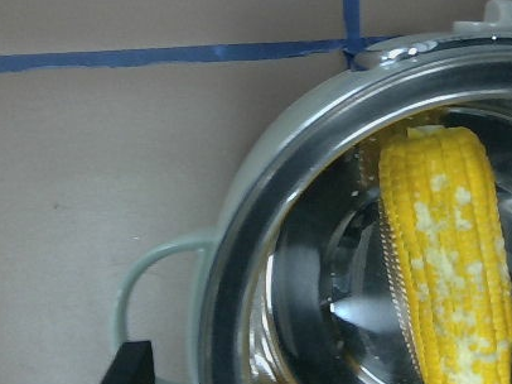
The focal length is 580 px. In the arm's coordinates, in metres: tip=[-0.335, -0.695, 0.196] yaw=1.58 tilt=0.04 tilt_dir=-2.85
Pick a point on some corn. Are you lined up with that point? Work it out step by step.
Corn: at (453, 301)
Going straight down, the gripper lands at: (309, 231)
Error right in the image ≈ 0.065 m
Error up in the image ≈ -0.025 m
Image right, in the arm's axes = (cos(yaw), sin(yaw)) = (cos(1.58), sin(1.58)) = (-0.009, 1.000)
Image up, in the arm's axes = (-sin(yaw), cos(yaw)) = (-1.000, -0.009)
Move = error right × image right + error up × image up = 0.065 × (-0.009, 1.000) + (-0.025) × (-1.000, -0.009) = (0.024, 0.065) m
Target = tip + move = (-0.335, -0.695) + (0.024, 0.065) = (-0.311, -0.630) m
Distance to move = √(0.024² + 0.065²) = 0.069 m
Lined up (within 0.02 m)? 0.069 ≥ 0.02, so no
